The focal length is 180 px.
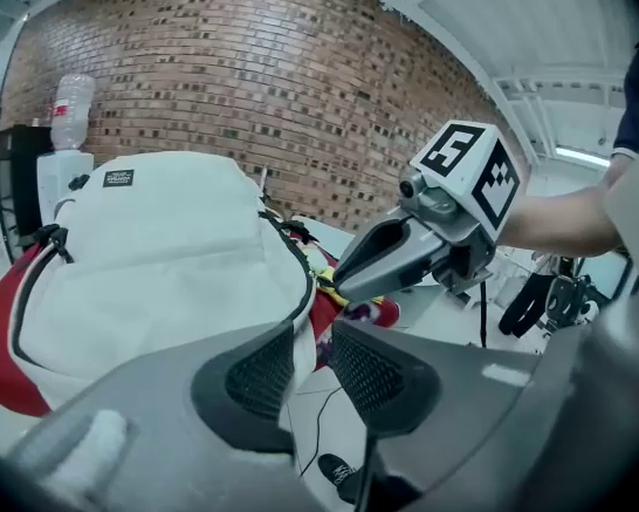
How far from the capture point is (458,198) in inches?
4.58

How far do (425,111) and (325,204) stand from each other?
1.082 metres

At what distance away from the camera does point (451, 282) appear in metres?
0.168

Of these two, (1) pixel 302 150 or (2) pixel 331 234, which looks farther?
(2) pixel 331 234

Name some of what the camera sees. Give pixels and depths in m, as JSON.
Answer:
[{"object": "bag", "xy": [156, 258], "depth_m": 0.134}]

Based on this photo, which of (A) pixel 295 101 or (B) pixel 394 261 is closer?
(B) pixel 394 261

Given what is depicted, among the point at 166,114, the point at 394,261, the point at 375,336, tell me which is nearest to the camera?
the point at 375,336

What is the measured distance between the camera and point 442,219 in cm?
13.4

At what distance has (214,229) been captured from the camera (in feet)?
0.598

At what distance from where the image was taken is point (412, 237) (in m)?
0.149

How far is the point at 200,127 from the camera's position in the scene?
0.707 m

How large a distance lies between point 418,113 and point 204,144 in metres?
1.487

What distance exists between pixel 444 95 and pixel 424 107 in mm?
297

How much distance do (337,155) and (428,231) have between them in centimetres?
105.9

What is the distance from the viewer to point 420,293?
1.092 m

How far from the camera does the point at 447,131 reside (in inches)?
5.10

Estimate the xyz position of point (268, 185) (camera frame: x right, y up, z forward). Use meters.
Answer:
(-0.308, 0.424, 0.989)

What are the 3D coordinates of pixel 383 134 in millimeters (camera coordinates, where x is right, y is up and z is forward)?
(447, 816, 1004)
